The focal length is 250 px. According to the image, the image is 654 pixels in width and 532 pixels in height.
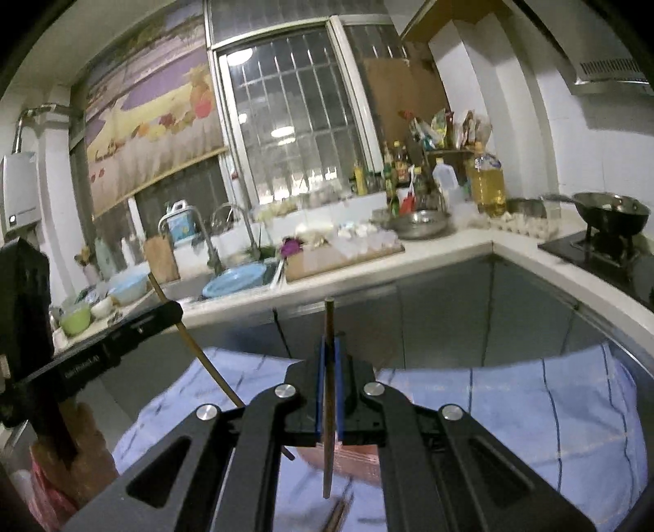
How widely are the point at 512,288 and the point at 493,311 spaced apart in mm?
167

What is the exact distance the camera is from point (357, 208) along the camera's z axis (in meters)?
1.165

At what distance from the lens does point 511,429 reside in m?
0.266

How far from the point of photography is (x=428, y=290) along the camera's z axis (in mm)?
754

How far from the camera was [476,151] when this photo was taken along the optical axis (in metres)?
0.794

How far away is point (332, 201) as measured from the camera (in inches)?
46.24

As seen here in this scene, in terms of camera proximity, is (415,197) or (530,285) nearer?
(530,285)

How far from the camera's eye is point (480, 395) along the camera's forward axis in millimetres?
356

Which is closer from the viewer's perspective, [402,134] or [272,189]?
[402,134]

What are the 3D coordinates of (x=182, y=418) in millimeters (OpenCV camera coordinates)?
(-331, 311, 432)

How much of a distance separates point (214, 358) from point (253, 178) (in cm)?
100.4

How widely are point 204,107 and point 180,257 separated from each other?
83.1 centimetres

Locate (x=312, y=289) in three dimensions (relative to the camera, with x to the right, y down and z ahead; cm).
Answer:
(-5.1, 2.9, 71.8)

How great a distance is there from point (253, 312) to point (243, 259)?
0.463m

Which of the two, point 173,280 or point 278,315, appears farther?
point 173,280

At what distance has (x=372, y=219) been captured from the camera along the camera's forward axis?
1129 mm

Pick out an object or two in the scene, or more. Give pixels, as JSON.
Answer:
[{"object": "darker chopstick", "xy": [328, 327]}]

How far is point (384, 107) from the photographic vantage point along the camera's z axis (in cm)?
106.1
